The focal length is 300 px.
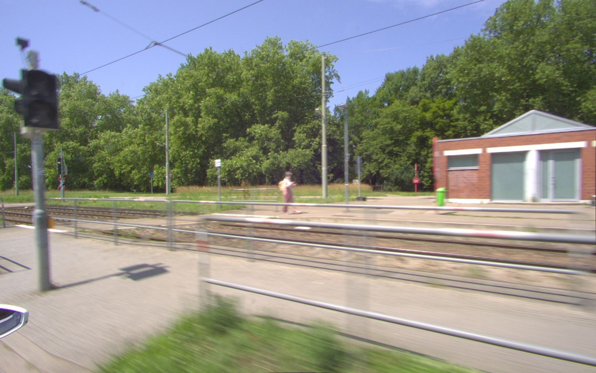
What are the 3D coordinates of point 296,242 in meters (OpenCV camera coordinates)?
(-0.04, 1.20, 7.57)

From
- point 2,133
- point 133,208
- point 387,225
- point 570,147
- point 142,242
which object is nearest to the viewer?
point 142,242

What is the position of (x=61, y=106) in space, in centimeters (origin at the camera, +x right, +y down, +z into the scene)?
(-328, -114, 422)

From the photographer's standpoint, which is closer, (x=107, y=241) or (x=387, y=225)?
(x=107, y=241)

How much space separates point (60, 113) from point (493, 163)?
1751cm

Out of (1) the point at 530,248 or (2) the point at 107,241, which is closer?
(1) the point at 530,248

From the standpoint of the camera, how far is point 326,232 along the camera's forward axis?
887cm

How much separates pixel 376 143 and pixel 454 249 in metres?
36.7

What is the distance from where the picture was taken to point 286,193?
12.9 metres

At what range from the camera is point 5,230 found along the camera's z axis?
32.1 feet

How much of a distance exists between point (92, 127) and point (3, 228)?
72733 millimetres

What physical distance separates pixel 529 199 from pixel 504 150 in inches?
99.7

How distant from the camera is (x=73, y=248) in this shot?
680cm

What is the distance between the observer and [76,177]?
6270 cm

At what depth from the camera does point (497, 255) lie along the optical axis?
6138 millimetres

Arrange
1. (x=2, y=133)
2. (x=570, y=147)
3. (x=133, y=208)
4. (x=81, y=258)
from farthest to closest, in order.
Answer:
(x=2, y=133) → (x=133, y=208) → (x=570, y=147) → (x=81, y=258)

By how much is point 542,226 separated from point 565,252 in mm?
2320

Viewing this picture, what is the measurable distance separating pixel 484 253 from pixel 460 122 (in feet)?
116

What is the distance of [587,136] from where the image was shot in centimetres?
1353

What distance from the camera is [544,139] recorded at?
1432 centimetres

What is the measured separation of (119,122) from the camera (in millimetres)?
68310

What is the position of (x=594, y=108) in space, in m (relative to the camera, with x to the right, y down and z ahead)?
(29.47, -8.00, 30.30)

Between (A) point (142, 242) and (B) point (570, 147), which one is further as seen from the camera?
(B) point (570, 147)
